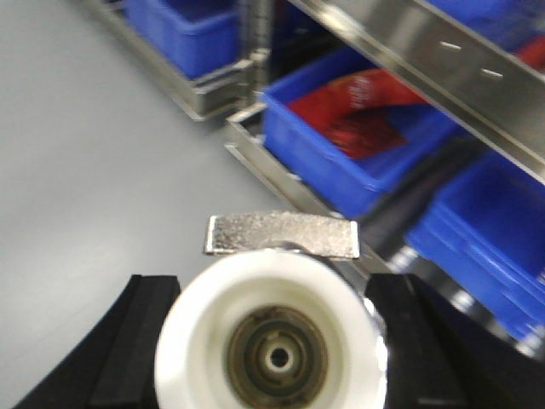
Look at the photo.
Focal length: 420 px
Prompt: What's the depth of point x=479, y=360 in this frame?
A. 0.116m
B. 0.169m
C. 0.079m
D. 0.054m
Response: C

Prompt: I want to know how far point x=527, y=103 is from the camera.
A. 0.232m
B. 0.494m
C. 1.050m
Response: B

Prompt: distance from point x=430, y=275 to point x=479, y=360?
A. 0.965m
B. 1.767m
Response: A

